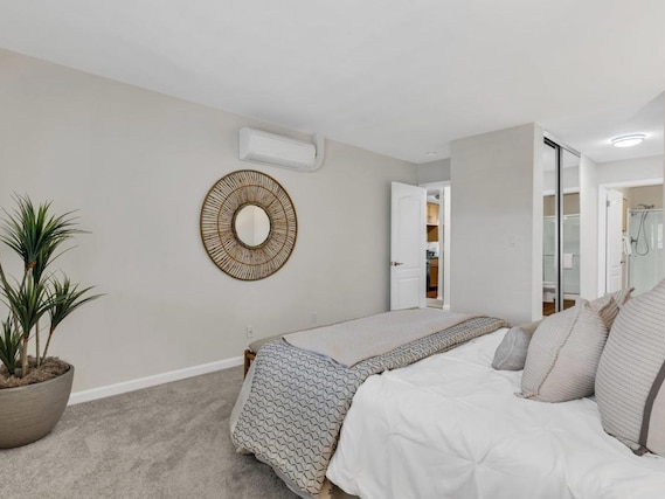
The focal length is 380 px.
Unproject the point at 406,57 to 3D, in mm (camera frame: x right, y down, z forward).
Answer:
(484, -1270, 2537)

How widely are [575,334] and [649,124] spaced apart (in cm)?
361

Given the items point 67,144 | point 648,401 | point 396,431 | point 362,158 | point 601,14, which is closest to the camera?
point 648,401

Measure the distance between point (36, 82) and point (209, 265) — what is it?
182 centimetres

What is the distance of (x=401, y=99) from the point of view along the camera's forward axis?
3.27 meters

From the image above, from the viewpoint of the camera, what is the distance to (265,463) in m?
1.88

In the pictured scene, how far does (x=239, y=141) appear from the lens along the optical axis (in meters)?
3.60

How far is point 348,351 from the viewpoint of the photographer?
1.88 meters

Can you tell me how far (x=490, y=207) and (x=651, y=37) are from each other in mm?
1969

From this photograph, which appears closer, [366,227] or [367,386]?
[367,386]

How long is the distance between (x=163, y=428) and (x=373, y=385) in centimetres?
155

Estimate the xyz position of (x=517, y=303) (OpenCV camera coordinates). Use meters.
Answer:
(1.87, 0.55, 3.95)

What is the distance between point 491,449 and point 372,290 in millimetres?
3801

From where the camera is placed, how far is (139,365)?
3.01 m

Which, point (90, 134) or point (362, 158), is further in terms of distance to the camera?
point (362, 158)

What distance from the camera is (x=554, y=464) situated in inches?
43.0

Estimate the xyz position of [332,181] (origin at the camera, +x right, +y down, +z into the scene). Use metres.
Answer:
(-0.01, -0.80, 4.49)

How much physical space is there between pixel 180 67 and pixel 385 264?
3.43 m

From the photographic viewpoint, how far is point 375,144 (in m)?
4.65

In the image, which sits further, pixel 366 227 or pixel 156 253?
pixel 366 227

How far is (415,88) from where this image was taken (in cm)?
303

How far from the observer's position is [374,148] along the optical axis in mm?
4863

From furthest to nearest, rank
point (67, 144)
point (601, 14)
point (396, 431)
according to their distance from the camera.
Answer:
point (67, 144) > point (601, 14) > point (396, 431)
